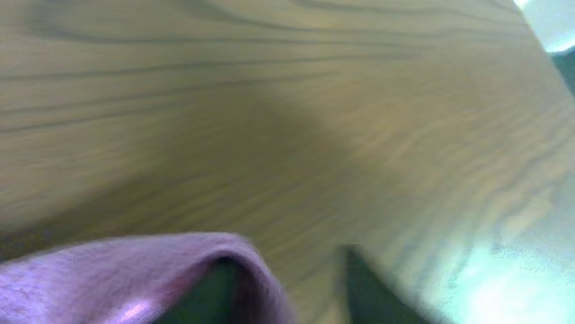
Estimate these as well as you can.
lateral move to align with the purple cloth at (110, 282) (cm; use signs: + is right) = -7.9
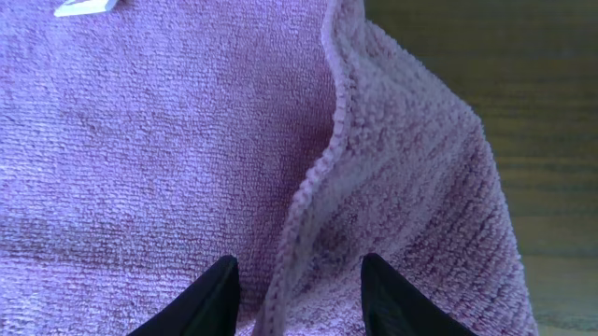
lateral move to align with the purple cloth at (179, 102) (cm; use signs: + is right) = -4.5
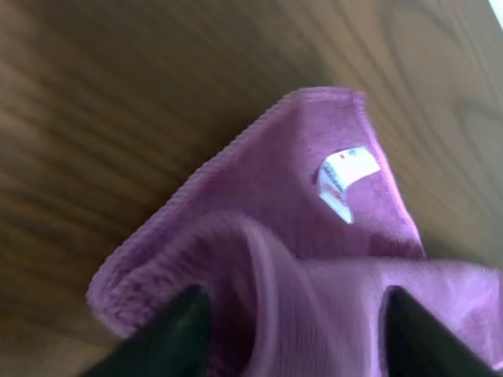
lateral move to align with the purple cloth at (246, 236) (cm; use signs: + is right) = -1.2
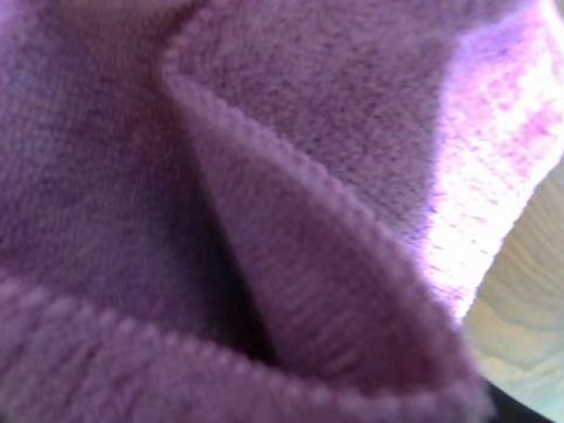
lateral move to align with the purple cloth at (229, 176) (cm; use signs: + is right) = -0.6
